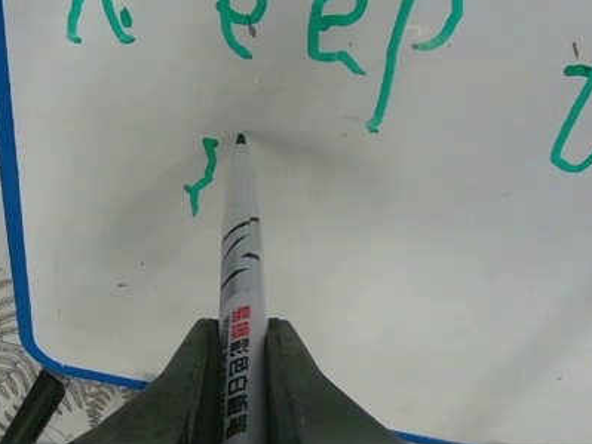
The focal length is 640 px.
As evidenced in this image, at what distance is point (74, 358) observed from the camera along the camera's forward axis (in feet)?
0.856

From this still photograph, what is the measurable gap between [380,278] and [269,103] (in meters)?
0.075

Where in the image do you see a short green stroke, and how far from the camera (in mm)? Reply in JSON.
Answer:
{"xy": [206, 177], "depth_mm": 201}

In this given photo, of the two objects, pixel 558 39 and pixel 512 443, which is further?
pixel 512 443

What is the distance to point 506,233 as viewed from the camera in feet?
0.677

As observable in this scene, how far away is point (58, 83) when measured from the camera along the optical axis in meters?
0.184

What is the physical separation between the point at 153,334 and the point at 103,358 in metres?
0.029

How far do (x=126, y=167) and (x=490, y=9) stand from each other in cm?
11.3

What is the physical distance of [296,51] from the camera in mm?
174

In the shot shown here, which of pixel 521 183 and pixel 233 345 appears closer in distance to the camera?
pixel 233 345

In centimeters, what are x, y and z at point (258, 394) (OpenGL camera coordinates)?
(-0.7, -3.1, -11.5)

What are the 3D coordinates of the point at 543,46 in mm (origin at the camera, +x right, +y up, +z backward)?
(62, 44, -169)

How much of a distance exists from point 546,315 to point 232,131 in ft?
0.415

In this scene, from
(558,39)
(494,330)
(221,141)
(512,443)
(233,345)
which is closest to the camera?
(233,345)

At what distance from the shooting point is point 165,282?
231 mm

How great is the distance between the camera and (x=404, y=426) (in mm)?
274

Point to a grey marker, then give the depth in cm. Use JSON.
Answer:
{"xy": [241, 265], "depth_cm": 14.2}

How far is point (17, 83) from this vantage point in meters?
0.184

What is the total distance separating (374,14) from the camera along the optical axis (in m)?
0.167
